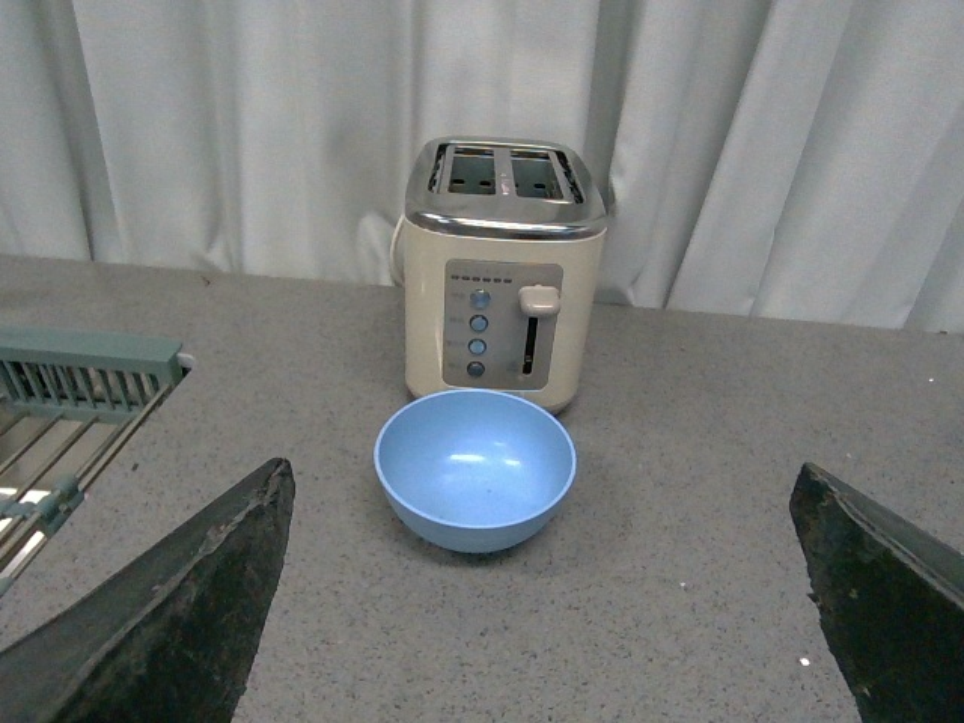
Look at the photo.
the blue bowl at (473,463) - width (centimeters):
13
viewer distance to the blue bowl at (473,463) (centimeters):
46
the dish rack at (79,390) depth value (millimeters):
611
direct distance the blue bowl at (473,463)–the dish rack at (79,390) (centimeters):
43
